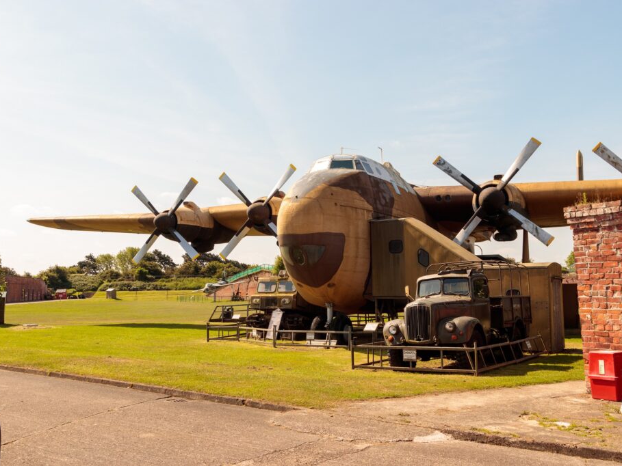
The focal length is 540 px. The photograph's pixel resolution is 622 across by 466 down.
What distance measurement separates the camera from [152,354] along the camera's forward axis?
52.1 feet

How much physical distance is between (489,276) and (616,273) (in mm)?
8397

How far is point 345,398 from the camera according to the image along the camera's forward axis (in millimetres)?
9274

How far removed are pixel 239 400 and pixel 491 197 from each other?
1538 cm

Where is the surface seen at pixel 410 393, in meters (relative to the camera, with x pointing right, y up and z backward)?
(1.81, -2.92, -9.75)

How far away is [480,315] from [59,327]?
72.1 ft

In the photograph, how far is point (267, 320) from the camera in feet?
74.5

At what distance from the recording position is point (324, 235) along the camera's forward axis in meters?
18.2

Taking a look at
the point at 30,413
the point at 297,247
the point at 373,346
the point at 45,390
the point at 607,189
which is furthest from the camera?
the point at 607,189

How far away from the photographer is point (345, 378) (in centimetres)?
1165

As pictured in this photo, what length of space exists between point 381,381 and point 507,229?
13792 millimetres

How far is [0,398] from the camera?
376 inches

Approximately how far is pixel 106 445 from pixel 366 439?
3225mm

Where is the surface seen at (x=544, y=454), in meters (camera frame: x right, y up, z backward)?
(2.64, -2.51, -6.05)

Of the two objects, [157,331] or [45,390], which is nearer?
[45,390]

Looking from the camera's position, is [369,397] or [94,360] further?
[94,360]

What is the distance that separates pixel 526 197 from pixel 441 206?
3.66 meters

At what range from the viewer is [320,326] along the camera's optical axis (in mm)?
20262

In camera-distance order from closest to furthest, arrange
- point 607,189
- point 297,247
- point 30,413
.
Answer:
1. point 30,413
2. point 297,247
3. point 607,189

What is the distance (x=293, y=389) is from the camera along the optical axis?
10036 millimetres

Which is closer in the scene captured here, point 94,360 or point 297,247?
point 94,360

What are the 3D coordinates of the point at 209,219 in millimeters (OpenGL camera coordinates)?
(-5851, 770, -31113)

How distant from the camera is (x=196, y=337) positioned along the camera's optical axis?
22426 mm
